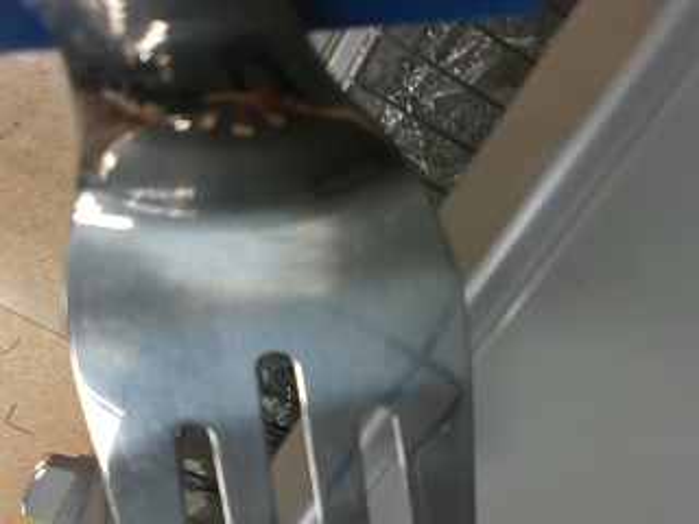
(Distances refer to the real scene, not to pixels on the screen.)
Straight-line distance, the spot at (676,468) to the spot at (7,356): 15.0 inches.
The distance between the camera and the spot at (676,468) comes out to 6.2 inches.
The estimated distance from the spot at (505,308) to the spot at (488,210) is 0.8 inches.
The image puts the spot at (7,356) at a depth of 16.1 inches.
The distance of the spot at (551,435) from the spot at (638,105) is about 2.9 inches.
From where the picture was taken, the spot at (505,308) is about 5.5 inches away.
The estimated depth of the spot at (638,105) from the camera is 5.0 inches.
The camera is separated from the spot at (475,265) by 5.5 inches.
